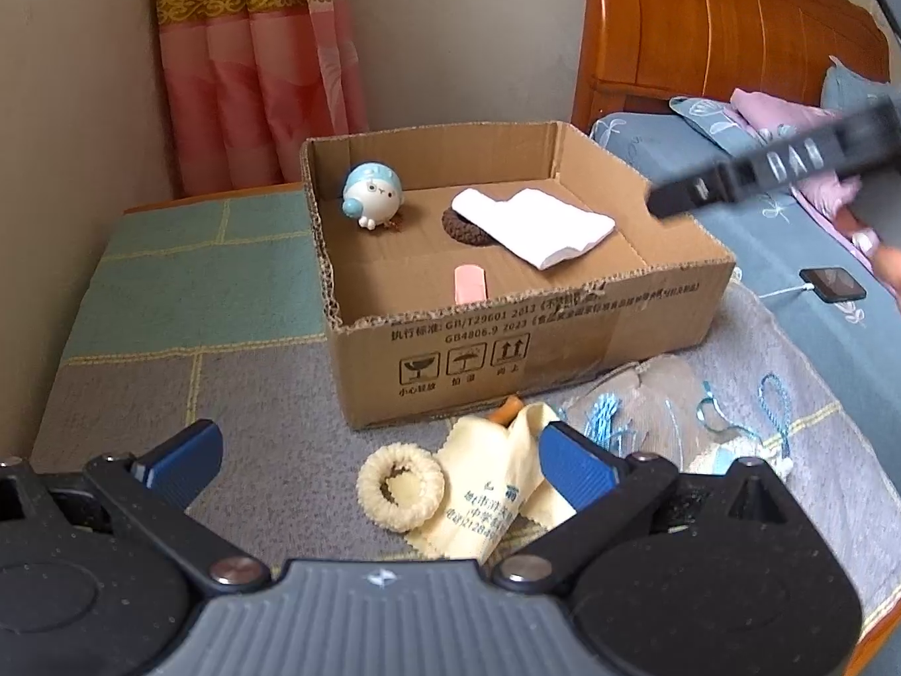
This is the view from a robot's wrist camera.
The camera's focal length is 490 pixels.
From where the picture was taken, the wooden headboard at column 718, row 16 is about 91.6 cm away.
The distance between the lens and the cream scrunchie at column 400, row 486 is 23.2 cm.
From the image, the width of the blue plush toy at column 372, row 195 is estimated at 4.8 cm.
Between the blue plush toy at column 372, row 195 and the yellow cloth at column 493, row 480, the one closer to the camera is the yellow cloth.
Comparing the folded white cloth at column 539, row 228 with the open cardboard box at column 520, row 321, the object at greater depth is the folded white cloth.
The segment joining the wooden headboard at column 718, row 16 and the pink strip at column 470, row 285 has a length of 128.9 cm.
